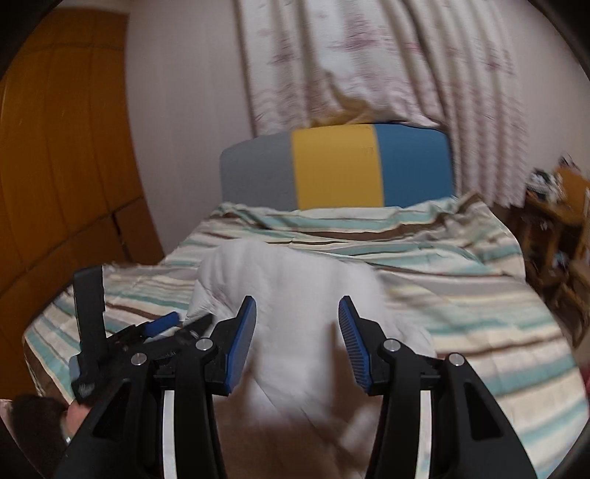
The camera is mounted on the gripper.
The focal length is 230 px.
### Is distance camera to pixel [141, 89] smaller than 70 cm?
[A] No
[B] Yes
[A] No

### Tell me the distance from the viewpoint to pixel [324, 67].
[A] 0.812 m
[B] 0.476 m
[A] 0.812 m

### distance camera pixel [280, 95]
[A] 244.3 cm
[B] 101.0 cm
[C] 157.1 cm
[B] 101.0 cm

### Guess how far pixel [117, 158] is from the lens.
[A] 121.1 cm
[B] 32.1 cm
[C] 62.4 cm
[A] 121.1 cm

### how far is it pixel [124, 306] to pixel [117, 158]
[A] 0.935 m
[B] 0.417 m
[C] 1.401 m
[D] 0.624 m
[C] 1.401 m

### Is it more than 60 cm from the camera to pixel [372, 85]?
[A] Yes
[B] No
[A] Yes

